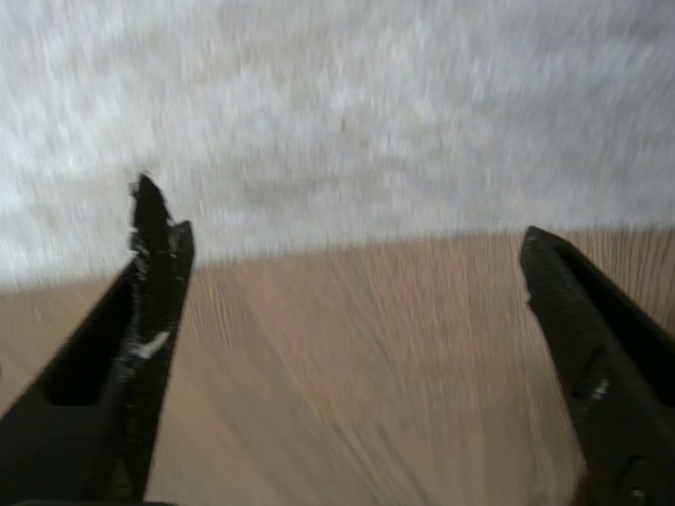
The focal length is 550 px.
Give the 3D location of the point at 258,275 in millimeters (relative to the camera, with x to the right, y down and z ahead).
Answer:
(-78, 23, 538)

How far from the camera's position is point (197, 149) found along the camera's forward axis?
44.0cm

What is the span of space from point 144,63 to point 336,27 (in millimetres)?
143

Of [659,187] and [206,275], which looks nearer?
[659,187]

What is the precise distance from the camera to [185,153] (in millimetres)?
444

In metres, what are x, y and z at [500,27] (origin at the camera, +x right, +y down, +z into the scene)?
(0.102, -0.142, 0.355)

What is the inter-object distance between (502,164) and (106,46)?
0.991 feet

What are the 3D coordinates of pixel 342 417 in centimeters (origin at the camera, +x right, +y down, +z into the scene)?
(0.6, 21.0, 69.2)

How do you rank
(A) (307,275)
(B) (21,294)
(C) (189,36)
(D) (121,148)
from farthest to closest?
(B) (21,294) → (A) (307,275) → (D) (121,148) → (C) (189,36)

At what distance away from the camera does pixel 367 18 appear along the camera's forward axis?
35.8 centimetres

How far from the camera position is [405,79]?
0.386 meters

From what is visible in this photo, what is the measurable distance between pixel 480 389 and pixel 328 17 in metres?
0.427

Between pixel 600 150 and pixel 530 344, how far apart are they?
0.222 meters

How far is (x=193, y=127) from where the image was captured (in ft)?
1.402

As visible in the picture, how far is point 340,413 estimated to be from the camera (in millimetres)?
683

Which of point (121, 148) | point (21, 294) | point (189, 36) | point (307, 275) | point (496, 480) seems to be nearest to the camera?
point (189, 36)

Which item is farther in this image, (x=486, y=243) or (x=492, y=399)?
(x=492, y=399)

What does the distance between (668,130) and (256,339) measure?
16.85 inches

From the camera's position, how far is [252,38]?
37.4 cm

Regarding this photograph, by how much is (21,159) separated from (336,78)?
29.2 centimetres

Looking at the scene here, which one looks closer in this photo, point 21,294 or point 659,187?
point 659,187

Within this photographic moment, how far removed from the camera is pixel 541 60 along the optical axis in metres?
0.365

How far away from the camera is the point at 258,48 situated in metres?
0.378
